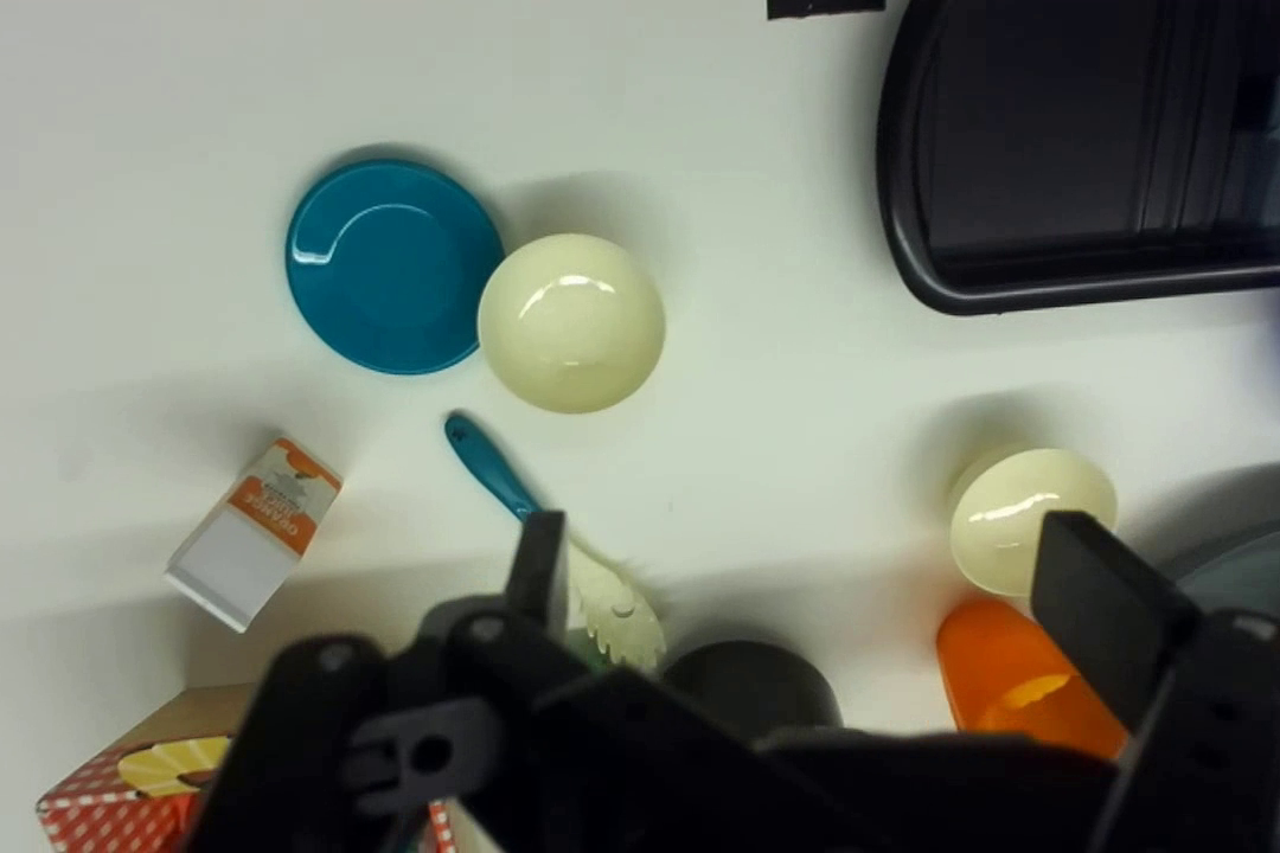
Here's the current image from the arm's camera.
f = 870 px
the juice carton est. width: 0.041m
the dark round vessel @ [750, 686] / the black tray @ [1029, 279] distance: 0.237m
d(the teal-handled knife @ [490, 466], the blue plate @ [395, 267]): 0.105m
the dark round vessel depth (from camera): 0.441m
